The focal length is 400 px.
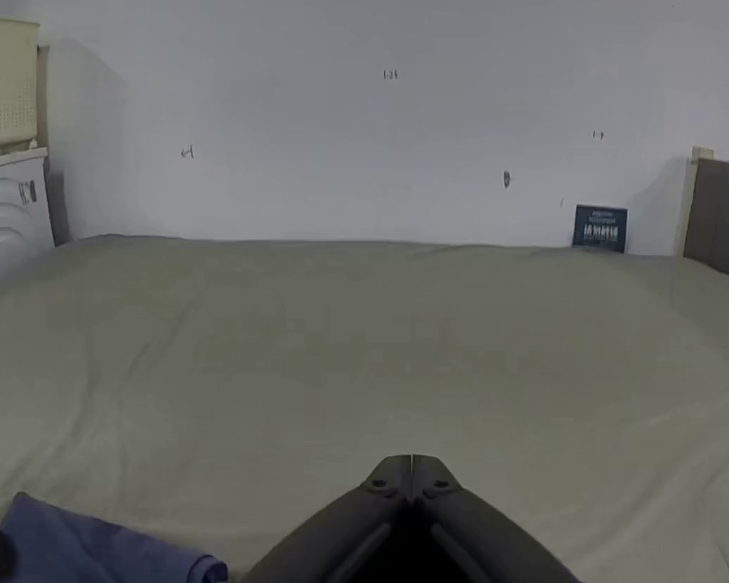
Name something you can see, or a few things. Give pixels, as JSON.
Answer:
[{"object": "blue short-sleeved shirt", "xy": [72, 570]}]

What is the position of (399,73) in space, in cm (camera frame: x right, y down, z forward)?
(8.1, -59.1, 97.7)

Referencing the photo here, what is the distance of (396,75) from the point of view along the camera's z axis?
98.1 cm

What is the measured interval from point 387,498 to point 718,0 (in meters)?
1.592

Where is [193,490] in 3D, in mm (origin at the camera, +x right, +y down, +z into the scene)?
(-154, 172, 306)

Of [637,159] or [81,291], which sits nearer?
[81,291]

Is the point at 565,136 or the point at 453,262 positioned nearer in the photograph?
the point at 453,262

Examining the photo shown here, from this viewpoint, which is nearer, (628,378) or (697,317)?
(628,378)

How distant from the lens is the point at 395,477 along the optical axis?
0.096m

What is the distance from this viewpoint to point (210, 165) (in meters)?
1.144

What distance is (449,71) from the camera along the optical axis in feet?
3.137

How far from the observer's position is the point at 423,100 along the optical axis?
995mm

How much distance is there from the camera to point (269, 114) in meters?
1.067

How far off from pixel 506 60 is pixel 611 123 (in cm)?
35.6

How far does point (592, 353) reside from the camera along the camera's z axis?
0.482 m

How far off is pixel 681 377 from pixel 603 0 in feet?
3.492

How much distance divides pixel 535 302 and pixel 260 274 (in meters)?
0.557

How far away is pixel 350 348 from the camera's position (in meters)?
0.533
